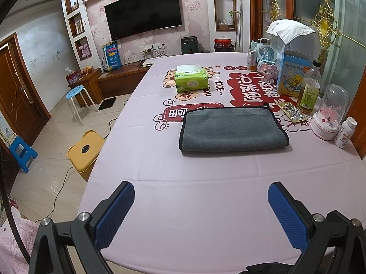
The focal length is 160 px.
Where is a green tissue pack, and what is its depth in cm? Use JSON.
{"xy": [191, 80], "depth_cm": 61.7}
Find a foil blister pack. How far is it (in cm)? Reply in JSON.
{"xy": [291, 113], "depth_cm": 50.4}
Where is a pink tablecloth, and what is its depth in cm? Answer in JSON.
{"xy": [200, 196], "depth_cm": 34.0}
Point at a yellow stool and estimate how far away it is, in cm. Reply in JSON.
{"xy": [85, 150], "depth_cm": 88.2}
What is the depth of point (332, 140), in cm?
40.9
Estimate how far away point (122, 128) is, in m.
0.522
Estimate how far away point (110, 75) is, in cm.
201.3
